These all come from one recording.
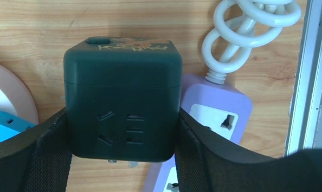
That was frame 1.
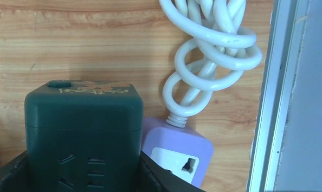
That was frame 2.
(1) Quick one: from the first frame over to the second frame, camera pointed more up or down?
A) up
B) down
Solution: A
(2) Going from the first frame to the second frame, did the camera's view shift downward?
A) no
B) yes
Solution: A
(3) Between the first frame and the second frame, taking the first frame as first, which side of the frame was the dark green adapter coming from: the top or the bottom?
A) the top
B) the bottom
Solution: A
